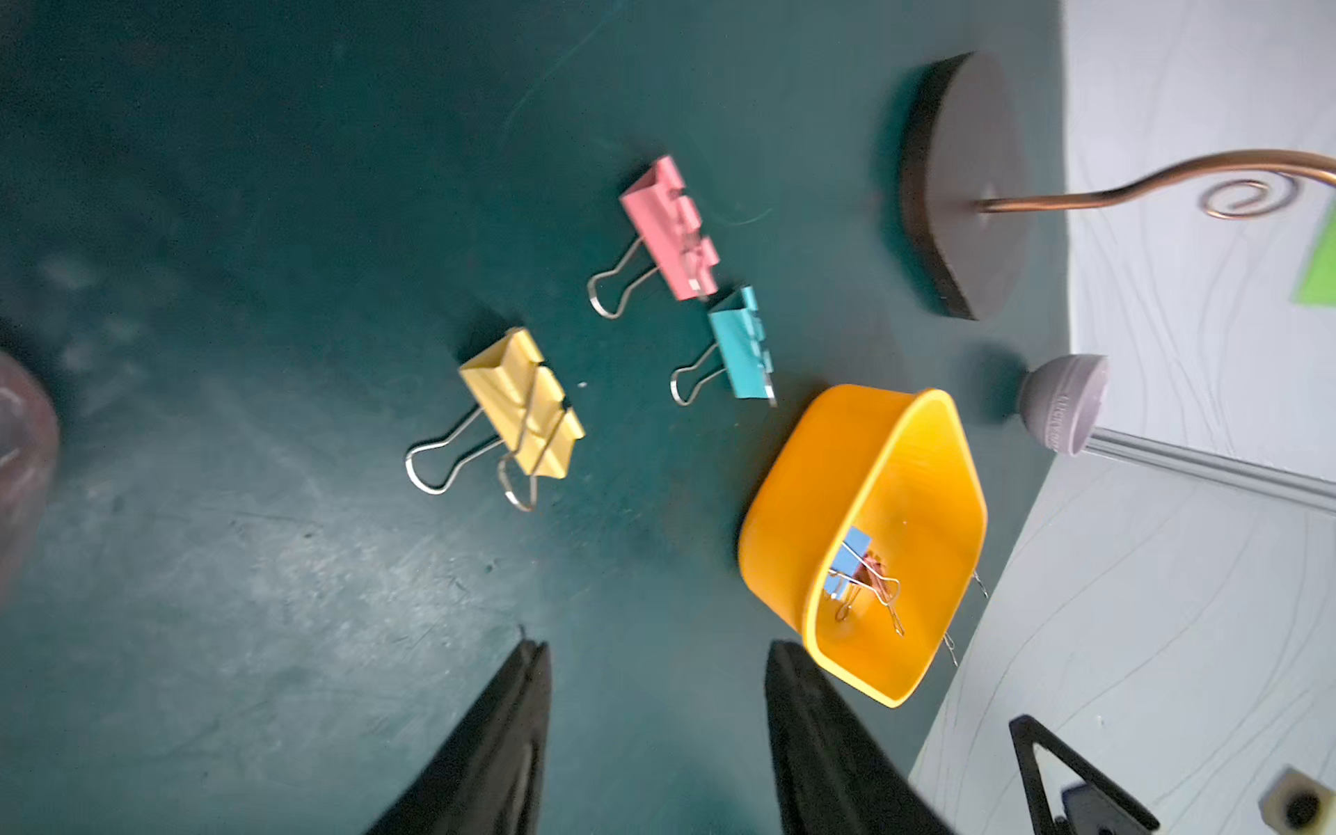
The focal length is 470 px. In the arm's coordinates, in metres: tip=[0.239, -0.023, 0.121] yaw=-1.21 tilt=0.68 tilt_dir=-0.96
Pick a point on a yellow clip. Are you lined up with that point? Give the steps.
Yellow clip: pixel (522, 401)
Going straight down, the gripper lands at: (481, 468)
Offset right in the image ≈ 0.013 m
Offset up in the image ≈ 0.026 m
Image right, in the arm's axes = (cos(yaw), sin(yaw)) = (cos(-1.21), sin(-1.21)) = (0.353, -0.936)
Image up, in the arm's axes = (-sin(yaw), cos(yaw)) = (0.936, 0.353)
Move = offset right · image right + offset up · image up = 0.013 · (0.353, -0.936) + 0.026 · (0.936, 0.353) = (0.029, -0.003) m
New position = tip + move = (0.239, -0.023) + (0.029, -0.003) = (0.268, -0.026) m
Distance to move = √(0.029² + (-0.003)²) = 0.029 m
Lined up (within 0.02 m)? 0.029 ≥ 0.02, so no
